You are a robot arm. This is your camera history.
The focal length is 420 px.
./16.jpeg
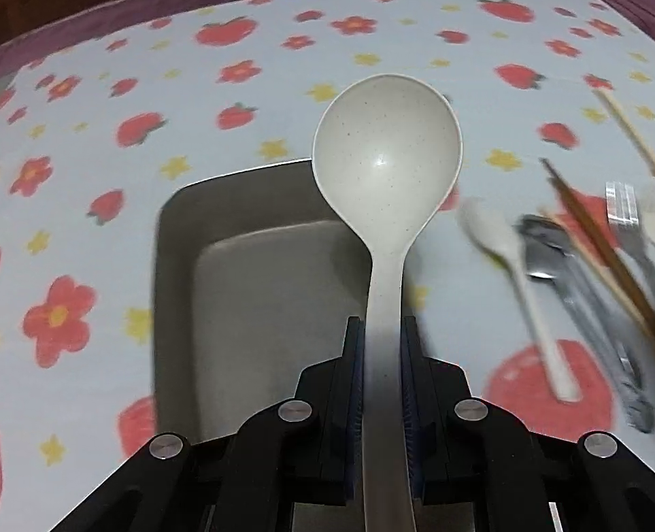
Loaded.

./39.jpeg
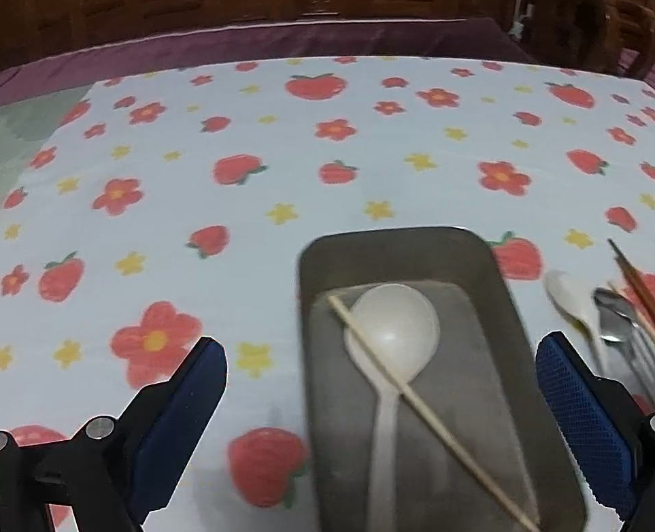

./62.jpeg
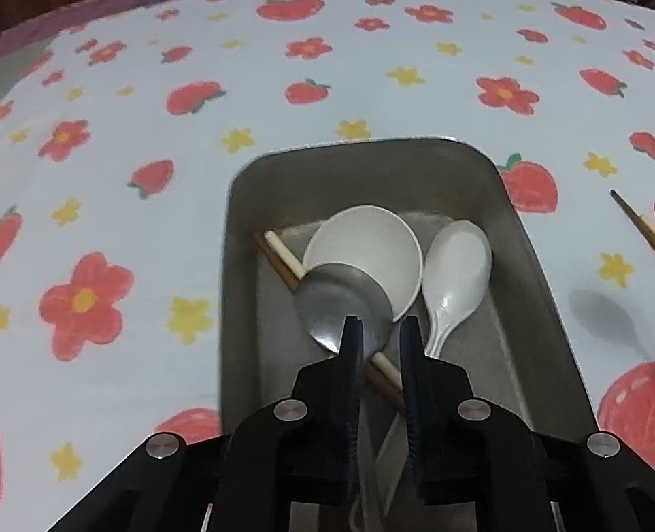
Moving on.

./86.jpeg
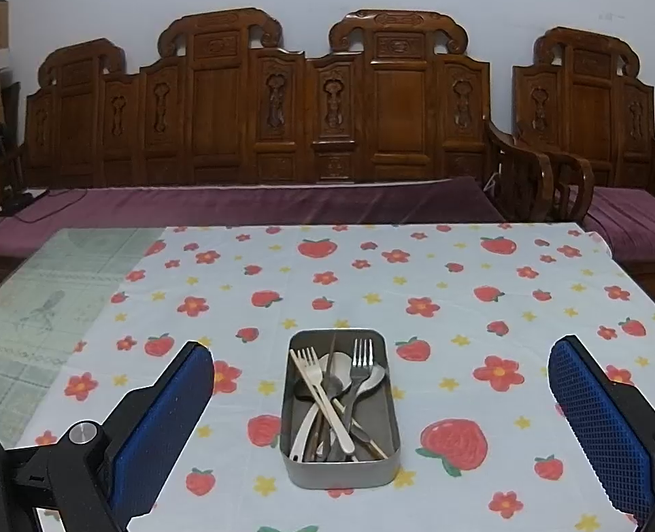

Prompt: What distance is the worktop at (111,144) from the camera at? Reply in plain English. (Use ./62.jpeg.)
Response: Approximately 29.7 centimetres.

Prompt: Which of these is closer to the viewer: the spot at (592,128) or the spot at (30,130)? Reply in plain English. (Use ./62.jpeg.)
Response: The spot at (592,128), by the look of it.

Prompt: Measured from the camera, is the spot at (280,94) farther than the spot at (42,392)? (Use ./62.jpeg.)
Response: Yep

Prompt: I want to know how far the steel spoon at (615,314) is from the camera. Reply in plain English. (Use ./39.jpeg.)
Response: Estimated at 25.6 centimetres.

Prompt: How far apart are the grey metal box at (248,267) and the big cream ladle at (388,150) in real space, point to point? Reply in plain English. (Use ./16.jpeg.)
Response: It's about 13.9 centimetres.

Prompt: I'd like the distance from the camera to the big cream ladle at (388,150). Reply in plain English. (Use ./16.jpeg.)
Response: Roughly 14.7 centimetres from the viewpoint.

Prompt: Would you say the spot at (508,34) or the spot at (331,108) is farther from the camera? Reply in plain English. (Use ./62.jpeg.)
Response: Farther: the spot at (508,34)

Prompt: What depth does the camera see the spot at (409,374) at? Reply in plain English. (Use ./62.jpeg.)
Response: I'd estimate 9.6 centimetres.

